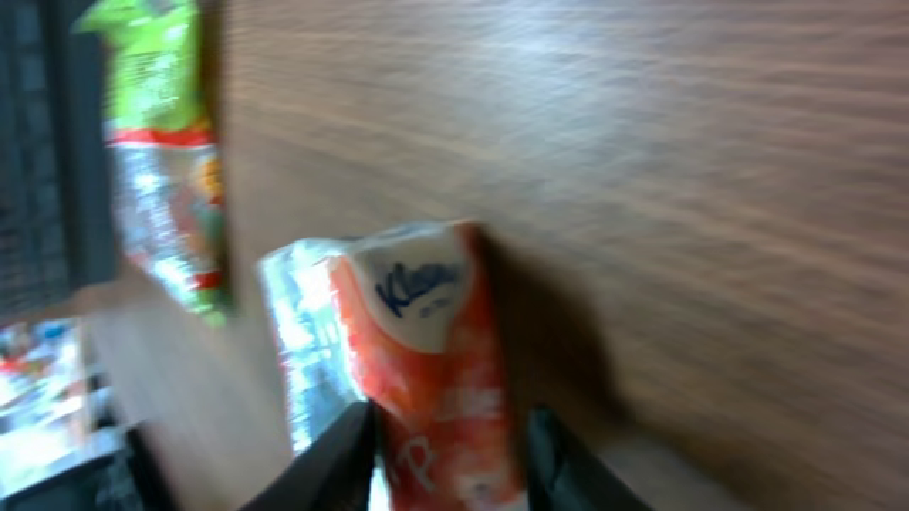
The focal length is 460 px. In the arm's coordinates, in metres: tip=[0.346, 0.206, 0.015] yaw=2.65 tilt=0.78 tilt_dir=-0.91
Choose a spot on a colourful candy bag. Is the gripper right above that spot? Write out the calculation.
Colourful candy bag: pixel (168, 200)
Spot straight below the gripper: (448, 423)
Error right in the image ≈ -0.206 m
Error up in the image ≈ 0.040 m
Image right, in the arm's axes = (cos(yaw), sin(yaw)) = (cos(2.65), sin(2.65)) = (-0.882, 0.472)
Image up, in the arm's axes = (-sin(yaw), cos(yaw)) = (-0.472, -0.882)
Move = error right * image right + error up * image up = -0.206 * (-0.882, 0.472) + 0.040 * (-0.472, -0.882) = (0.163, -0.133) m
New position = tip + move = (0.346, 0.206) + (0.163, -0.133) = (0.509, 0.073) m
Length of the move = sqrt(0.163^2 + (-0.133)^2) = 0.210 m
Lined up (within 0.02 m)? 0.210 >= 0.02, so no
